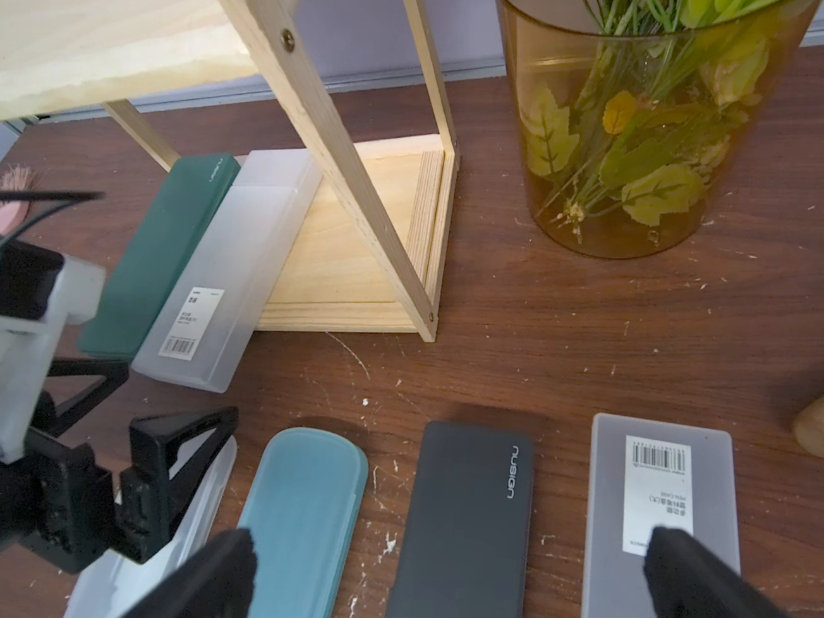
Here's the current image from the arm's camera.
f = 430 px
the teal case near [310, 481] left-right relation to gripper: left
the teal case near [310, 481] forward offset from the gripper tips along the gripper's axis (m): 0.145
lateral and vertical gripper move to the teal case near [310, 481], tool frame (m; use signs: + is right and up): -0.081, -0.135
